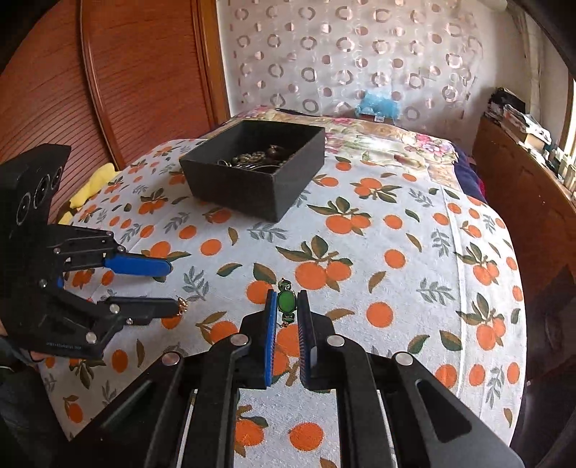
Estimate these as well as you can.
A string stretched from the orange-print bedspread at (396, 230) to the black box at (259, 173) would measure 14.1cm.
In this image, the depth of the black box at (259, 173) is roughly 17.8cm.
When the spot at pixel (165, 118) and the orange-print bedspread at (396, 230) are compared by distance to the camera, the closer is the orange-print bedspread at (396, 230).
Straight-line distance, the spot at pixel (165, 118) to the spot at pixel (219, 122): 48.4cm.
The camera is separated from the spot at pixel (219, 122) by 129.9cm.
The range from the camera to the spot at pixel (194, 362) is 7.0cm.
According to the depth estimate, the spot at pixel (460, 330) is 12.9cm from the camera.
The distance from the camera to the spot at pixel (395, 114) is 147.6cm.
